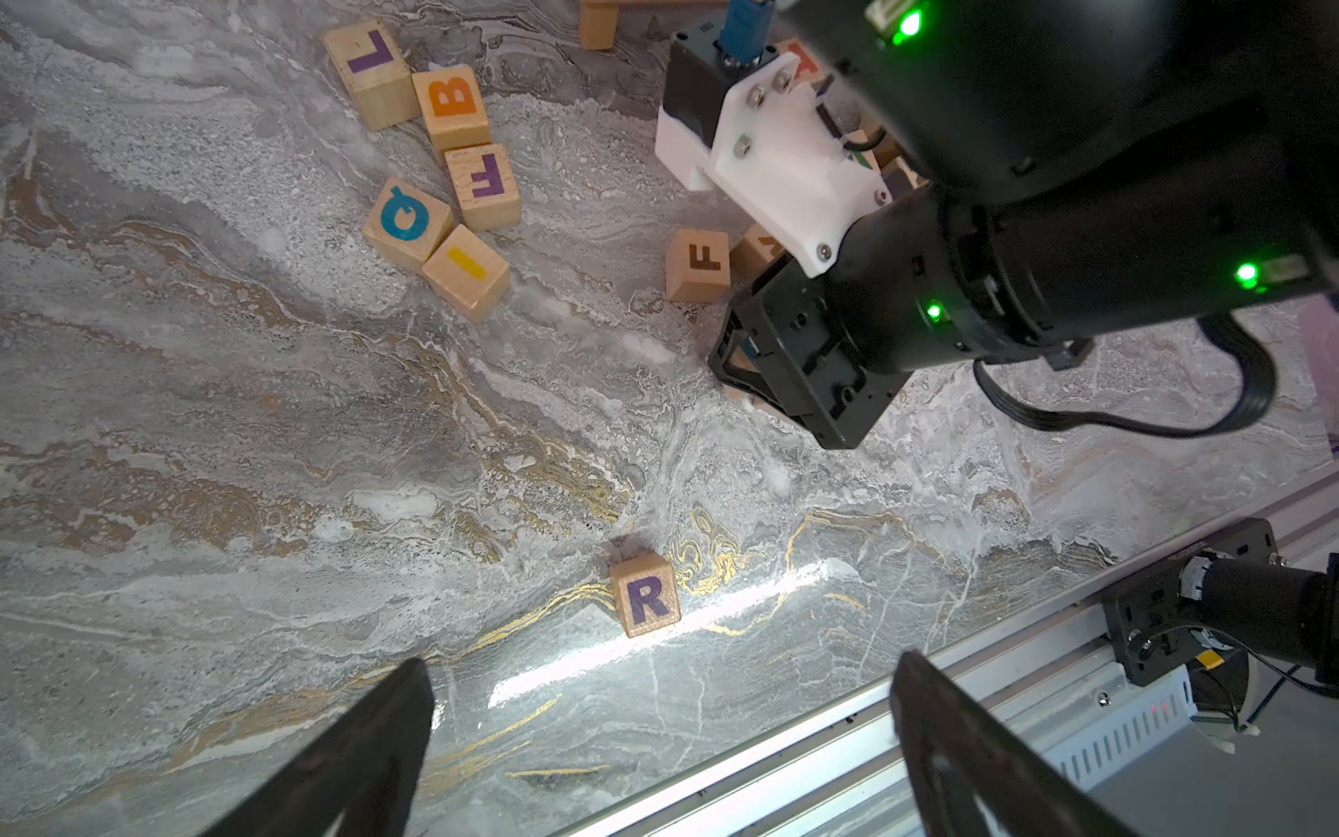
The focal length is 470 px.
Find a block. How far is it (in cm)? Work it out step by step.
Location: (365, 54)
Opposite edges: (346, 87), (402, 58)
Span in pixels = sqrt((402 - 346)^2 + (87 - 58)^2) = 63 px
Real span: about 3.0 cm
Distance from the camera = focal length * real span / span in pixels = 470 * 3.0 / 63 = 22.4 cm
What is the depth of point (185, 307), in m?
0.222
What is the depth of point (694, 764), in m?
0.270
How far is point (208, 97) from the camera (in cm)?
23.2
